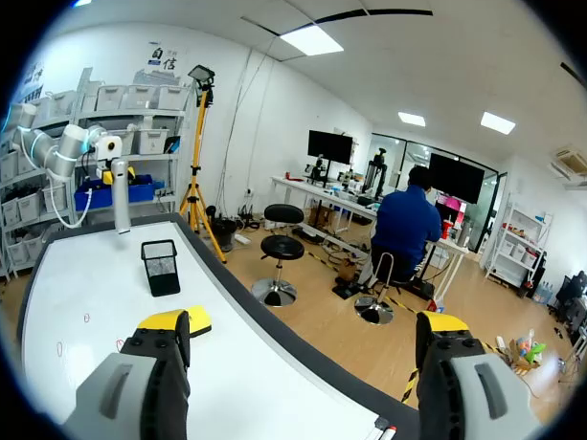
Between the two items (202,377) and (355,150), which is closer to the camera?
(202,377)

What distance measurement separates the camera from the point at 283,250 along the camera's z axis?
136.4cm

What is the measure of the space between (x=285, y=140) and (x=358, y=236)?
2.078 meters

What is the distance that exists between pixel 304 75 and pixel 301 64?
393mm

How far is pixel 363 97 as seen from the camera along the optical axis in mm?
3411

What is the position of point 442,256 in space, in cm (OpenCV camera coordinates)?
(232.4, 55.7, 248.3)

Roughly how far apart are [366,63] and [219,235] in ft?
9.701

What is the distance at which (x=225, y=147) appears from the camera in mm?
2560

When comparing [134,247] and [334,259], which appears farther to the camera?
[334,259]

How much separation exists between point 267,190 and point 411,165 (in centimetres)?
414.5

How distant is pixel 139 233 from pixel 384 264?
54.83 inches

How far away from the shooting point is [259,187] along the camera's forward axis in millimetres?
3235

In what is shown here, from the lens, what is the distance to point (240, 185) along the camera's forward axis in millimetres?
2963

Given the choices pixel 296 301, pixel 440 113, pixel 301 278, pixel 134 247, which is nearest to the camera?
pixel 134 247

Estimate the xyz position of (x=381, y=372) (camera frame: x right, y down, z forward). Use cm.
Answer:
(54.8, 96.6, 91.6)

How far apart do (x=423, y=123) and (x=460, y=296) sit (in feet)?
12.277

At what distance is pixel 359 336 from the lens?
123.9cm

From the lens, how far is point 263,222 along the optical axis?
3.091 meters

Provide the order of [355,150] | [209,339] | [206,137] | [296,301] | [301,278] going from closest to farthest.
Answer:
[209,339] → [296,301] → [301,278] → [206,137] → [355,150]

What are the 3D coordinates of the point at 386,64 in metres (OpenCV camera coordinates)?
(1.227, -2.152, 1.927)

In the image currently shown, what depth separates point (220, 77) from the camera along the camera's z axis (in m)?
2.052

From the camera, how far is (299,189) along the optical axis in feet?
7.086

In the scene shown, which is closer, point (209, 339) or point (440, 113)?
point (209, 339)
